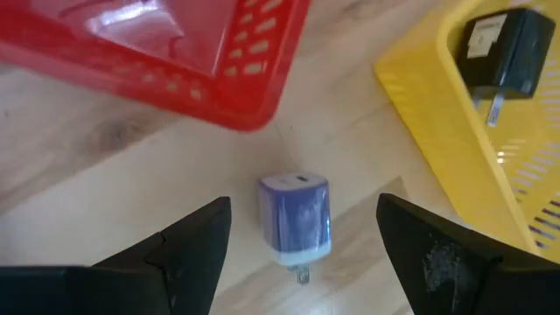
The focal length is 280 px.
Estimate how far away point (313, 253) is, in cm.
12.9
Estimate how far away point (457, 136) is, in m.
0.12
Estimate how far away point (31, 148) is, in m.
0.11
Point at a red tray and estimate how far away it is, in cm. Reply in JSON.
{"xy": [175, 52], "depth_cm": 11.8}
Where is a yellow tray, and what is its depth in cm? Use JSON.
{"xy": [455, 131], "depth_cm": 12.4}
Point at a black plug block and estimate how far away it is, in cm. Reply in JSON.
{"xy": [507, 52], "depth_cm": 13.9}
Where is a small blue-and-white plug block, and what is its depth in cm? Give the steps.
Location: (296, 217)
Endpoints: (263, 229), (330, 227)
Size in pixels = sqrt((330 - 263)^2 + (229 - 227)^2) = 67 px
Real size ≈ 3.2 cm
Distance = focal length * real size / size in pixels = 280 * 3.2 / 67 = 13.4 cm
